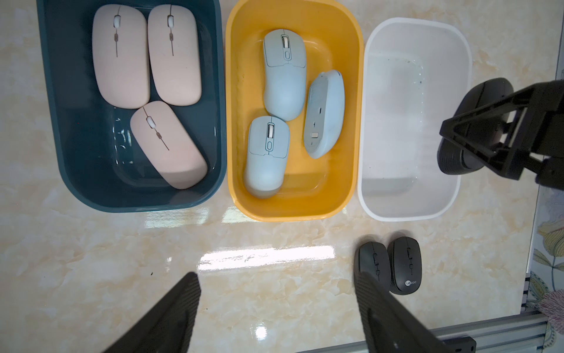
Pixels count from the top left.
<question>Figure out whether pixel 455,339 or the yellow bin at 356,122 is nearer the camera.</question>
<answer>the yellow bin at 356,122</answer>
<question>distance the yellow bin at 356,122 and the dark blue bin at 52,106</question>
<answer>~32.1 cm</answer>
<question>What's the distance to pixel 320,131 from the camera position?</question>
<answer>~25.4 cm</answer>
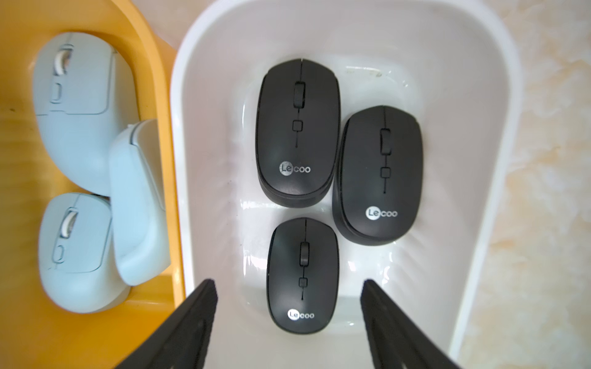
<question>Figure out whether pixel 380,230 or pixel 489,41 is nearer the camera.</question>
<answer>pixel 489,41</answer>
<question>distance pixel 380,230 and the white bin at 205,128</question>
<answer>~12.9 cm</answer>
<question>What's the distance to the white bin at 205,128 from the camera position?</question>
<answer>~12.3 cm</answer>
